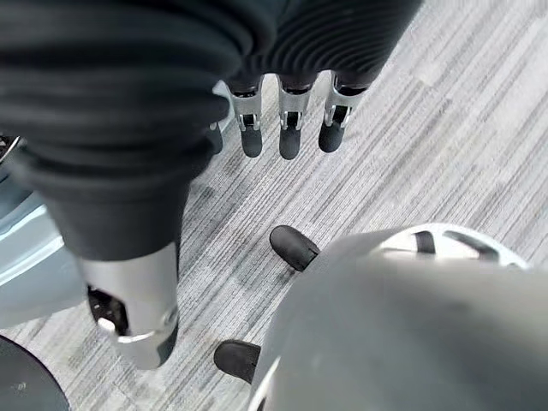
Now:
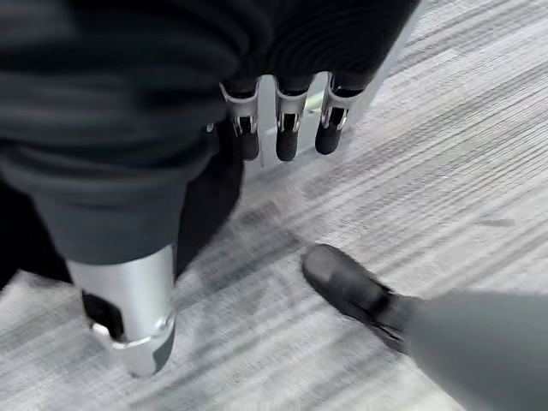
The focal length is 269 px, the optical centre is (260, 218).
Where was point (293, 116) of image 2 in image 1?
on the gripper
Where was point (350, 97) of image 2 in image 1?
on the gripper
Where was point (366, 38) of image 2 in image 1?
on the gripper
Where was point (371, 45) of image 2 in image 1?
on the gripper
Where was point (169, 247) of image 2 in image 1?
on the gripper
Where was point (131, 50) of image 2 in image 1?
on the gripper
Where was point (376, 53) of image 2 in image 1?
on the gripper
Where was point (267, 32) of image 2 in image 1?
on the gripper
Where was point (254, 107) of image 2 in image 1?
on the gripper
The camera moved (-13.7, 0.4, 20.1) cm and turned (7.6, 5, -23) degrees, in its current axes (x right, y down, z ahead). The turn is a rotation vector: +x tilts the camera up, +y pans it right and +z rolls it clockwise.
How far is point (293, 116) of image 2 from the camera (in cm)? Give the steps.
Match in image 1: it moves with the camera, so can't triangulate
Depth ≈ 15.4 cm
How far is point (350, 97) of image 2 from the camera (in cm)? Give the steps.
Match in image 1: it moves with the camera, so can't triangulate
Depth ≈ 12.7 cm
